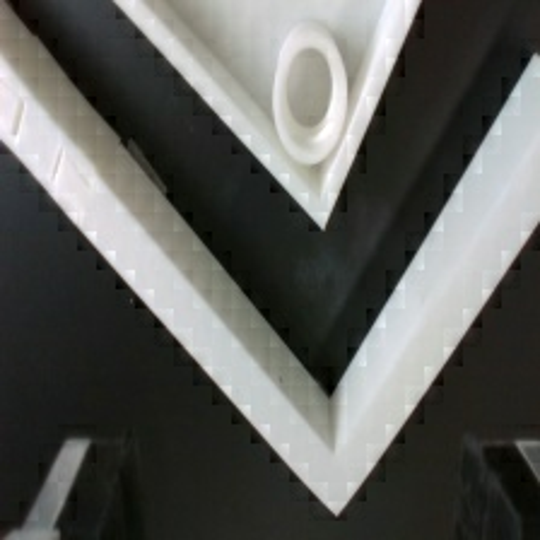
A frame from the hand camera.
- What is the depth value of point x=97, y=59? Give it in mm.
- Looks like 195 mm.
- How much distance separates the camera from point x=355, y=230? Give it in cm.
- It's about 21.0 cm away.
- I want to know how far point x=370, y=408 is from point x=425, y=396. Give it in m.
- The distance is about 0.052 m.
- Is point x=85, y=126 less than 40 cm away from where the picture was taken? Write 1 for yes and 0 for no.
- 1
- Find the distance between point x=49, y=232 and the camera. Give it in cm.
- It's about 22.0 cm away.
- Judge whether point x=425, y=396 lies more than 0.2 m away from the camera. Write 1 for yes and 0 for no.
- 1
